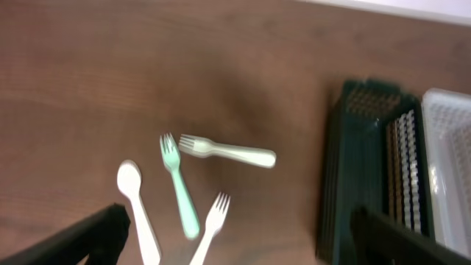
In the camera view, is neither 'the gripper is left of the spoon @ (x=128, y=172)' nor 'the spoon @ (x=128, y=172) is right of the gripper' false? No.
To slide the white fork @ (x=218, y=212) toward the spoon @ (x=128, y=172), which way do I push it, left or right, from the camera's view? Left.
